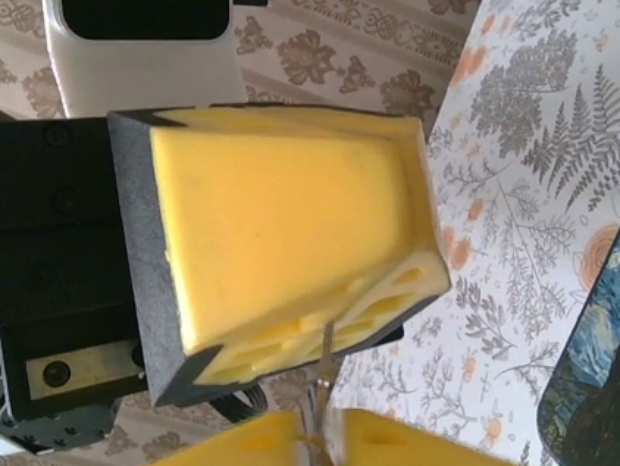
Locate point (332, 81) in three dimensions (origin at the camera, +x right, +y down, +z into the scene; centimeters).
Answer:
(2.8, -18.9, 71.2)

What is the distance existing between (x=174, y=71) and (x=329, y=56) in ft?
1.937

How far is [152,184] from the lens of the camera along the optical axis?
0.088 meters

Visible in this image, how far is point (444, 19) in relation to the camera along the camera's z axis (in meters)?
0.708

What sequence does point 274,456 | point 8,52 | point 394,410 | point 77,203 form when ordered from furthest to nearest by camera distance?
point 8,52 → point 394,410 → point 77,203 → point 274,456

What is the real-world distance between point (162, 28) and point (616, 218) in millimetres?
274

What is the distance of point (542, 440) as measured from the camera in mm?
209

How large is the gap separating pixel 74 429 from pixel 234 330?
0.646 feet

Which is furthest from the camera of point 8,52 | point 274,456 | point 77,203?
point 8,52

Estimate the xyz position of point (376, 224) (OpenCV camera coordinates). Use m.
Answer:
(0.009, -0.001, 0.074)

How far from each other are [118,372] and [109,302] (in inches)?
0.70

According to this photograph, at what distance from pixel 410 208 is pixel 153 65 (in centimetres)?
9.3

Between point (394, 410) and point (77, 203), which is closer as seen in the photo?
point (77, 203)

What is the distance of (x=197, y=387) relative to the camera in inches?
4.10

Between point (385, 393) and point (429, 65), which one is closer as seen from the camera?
point (385, 393)

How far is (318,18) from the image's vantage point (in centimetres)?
69.1

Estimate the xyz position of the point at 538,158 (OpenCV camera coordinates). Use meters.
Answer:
(0.166, -0.055, 0.414)

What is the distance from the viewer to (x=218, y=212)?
8.2cm

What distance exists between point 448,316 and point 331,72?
0.368 meters

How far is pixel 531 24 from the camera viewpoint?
49.0cm

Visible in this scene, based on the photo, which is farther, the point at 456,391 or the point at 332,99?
the point at 332,99

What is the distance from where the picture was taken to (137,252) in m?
0.105

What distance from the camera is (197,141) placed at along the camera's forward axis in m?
0.082
